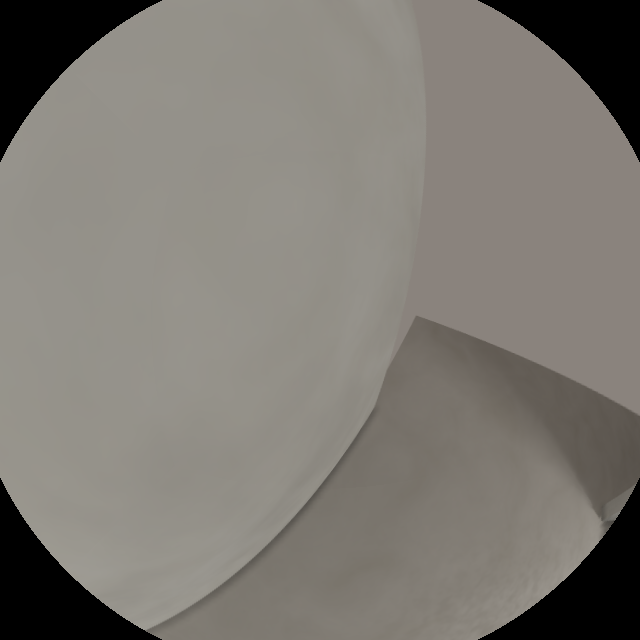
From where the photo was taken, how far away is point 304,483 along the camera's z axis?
48.2 cm

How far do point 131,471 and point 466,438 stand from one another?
131.4 cm

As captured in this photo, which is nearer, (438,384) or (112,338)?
(112,338)

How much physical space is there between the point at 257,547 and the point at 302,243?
0.878 m

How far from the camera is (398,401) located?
3.628 ft

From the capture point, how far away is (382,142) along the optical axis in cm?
21.9

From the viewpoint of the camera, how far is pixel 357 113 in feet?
0.507

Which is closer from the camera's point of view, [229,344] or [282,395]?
[229,344]

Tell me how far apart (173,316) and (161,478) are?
0.456 feet

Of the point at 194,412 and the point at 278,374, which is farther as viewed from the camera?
the point at 278,374

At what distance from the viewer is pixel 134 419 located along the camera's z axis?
86 millimetres

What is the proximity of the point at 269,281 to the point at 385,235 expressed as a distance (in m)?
0.257

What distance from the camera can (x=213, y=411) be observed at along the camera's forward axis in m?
0.144

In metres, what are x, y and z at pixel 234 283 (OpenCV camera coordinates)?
(-0.055, -0.023, 0.129)

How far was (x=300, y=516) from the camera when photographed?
0.611 metres

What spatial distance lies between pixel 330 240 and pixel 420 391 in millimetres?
1232

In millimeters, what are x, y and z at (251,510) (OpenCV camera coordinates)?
(-122, 340, 263)

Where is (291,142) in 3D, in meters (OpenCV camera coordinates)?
(-0.020, -0.127, 0.116)

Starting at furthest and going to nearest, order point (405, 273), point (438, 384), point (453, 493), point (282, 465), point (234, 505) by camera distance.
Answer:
point (438, 384)
point (453, 493)
point (405, 273)
point (282, 465)
point (234, 505)

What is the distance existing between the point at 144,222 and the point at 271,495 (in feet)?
1.496

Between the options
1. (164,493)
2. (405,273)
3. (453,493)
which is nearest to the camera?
(164,493)

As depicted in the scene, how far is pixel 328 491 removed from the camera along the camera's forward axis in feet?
2.332

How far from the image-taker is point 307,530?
1.831ft
